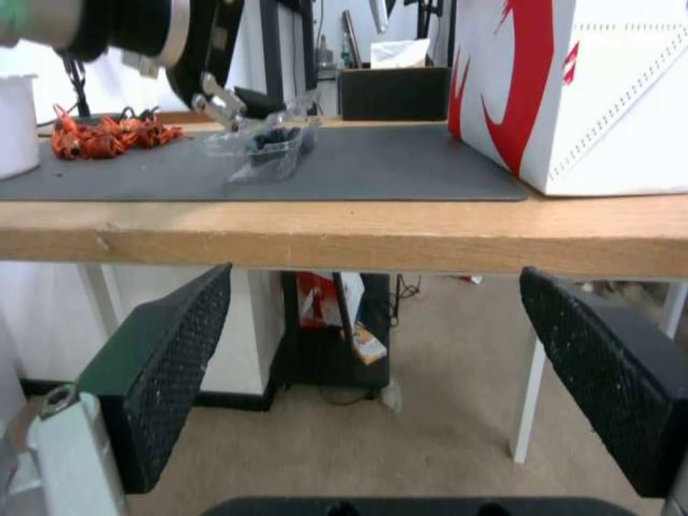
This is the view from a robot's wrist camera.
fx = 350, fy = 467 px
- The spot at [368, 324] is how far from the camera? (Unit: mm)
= 1407
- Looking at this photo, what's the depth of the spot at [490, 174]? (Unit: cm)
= 35.6
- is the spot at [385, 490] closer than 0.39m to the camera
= no
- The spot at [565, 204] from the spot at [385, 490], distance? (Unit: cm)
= 85.5
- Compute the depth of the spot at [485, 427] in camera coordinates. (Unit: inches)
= 43.9
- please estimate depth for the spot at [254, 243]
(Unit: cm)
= 26.2
